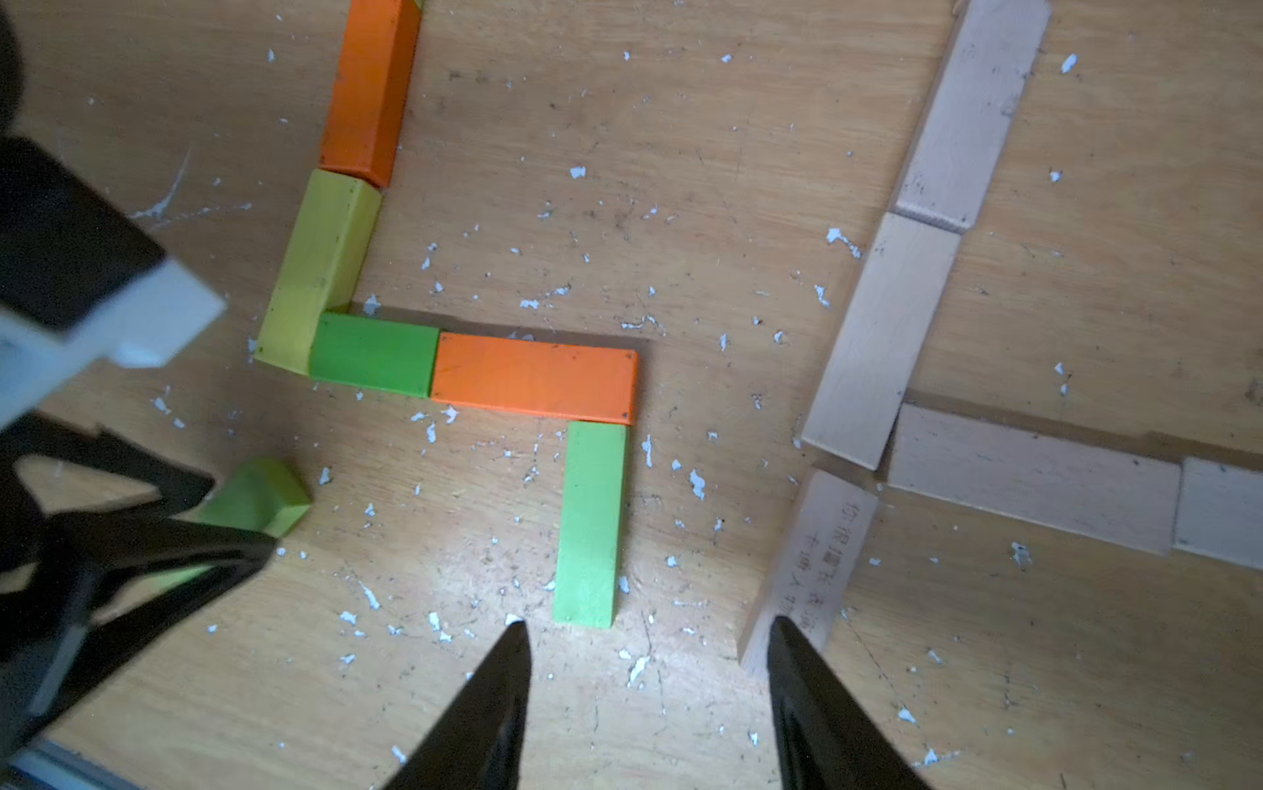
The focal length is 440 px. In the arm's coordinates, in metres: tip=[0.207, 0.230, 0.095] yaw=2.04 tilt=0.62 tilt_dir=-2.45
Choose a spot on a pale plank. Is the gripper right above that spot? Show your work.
Pale plank: at (813, 555)
Where the gripper would land: (675, 553)
Gap right in the picture ≈ 0.052 m
Gap up in the picture ≈ 0.005 m
Picture right, in the arm's axes = (cos(yaw), sin(yaw)) = (cos(2.04), sin(2.04)) = (-0.452, 0.892)
Picture up, in the arm's axes = (-sin(yaw), cos(yaw)) = (-0.892, -0.452)
Move = gap right * picture right + gap up * picture up = 0.052 * (-0.452, 0.892) + 0.005 * (-0.892, -0.452) = (-0.028, 0.044) m
New position = tip + move = (0.207, 0.230) + (-0.028, 0.044) = (0.179, 0.274) m
Distance to move = sqrt((-0.028)^2 + 0.044^2) = 0.052 m
Lined up (within 0.02 m)? 0.052 >= 0.02, so no
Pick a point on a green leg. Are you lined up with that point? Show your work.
Green leg: at (590, 523)
Where the gripper would land: (675, 553)
Gap right in the picture ≈ -0.034 m
Gap up in the picture ≈ 0.013 m
Picture right, in the arm's axes = (cos(yaw), sin(yaw)) = (cos(2.04), sin(2.04)) = (-0.452, 0.892)
Picture up, in the arm's axes = (-sin(yaw), cos(yaw)) = (-0.892, -0.452)
Move = gap right * picture right + gap up * picture up = -0.034 * (-0.452, 0.892) + 0.013 * (-0.892, -0.452) = (0.004, -0.036) m
New position = tip + move = (0.207, 0.230) + (0.004, -0.036) = (0.211, 0.194) m
Distance to move = sqrt(0.004^2 + (-0.036)^2) = 0.036 m
Lined up (within 0.02 m)? 0.036 >= 0.02, so no
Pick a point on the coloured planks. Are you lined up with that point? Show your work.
Coloured planks: at (536, 384)
Where the gripper would land: (675, 553)
Gap right in the picture ≈ -0.058 m
Gap up in the picture ≈ 0.065 m
Picture right, in the arm's axes = (cos(yaw), sin(yaw)) = (cos(2.04), sin(2.04)) = (-0.452, 0.892)
Picture up, in the arm's axes = (-sin(yaw), cos(yaw)) = (-0.892, -0.452)
Move = gap right * picture right + gap up * picture up = -0.058 * (-0.452, 0.892) + 0.065 * (-0.892, -0.452) = (-0.032, -0.081) m
New position = tip + move = (0.207, 0.230) + (-0.032, -0.081) = (0.175, 0.149) m
Distance to move = sqrt((-0.032)^2 + (-0.081)^2) = 0.087 m
Lined up (within 0.02 m)? 0.087 >= 0.02, so no
